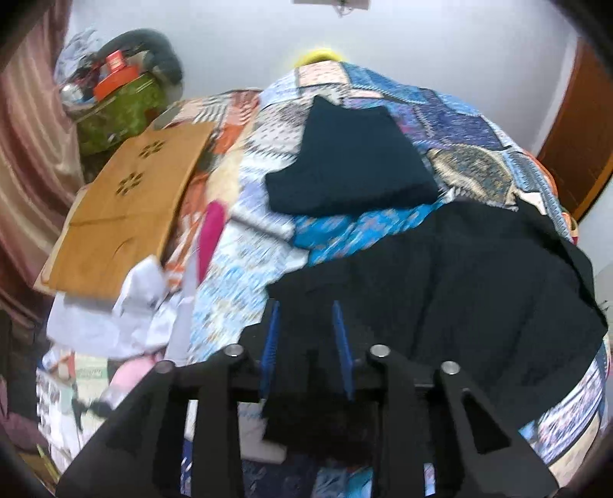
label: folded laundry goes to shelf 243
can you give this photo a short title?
dark clothes on a patterned bed
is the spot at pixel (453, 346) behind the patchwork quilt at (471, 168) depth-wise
No
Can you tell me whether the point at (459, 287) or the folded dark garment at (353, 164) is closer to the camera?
point at (459, 287)
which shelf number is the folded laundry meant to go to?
it goes to shelf 243.
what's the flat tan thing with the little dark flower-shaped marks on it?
it looks like a cardboard box or panel.
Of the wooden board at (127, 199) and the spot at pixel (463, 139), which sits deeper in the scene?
spot at pixel (463, 139)
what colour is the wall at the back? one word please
white
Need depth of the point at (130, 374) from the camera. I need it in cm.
24.9
